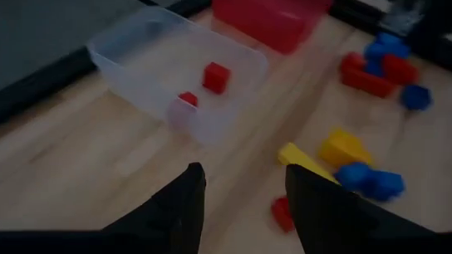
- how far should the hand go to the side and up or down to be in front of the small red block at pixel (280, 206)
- right by 1.8 inches, down by 4.2 inches
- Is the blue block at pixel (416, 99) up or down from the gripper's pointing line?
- down
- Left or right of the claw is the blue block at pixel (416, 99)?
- right
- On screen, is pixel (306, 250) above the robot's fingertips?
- no
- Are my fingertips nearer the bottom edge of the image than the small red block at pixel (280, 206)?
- no
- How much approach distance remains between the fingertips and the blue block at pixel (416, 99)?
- 11.8 inches
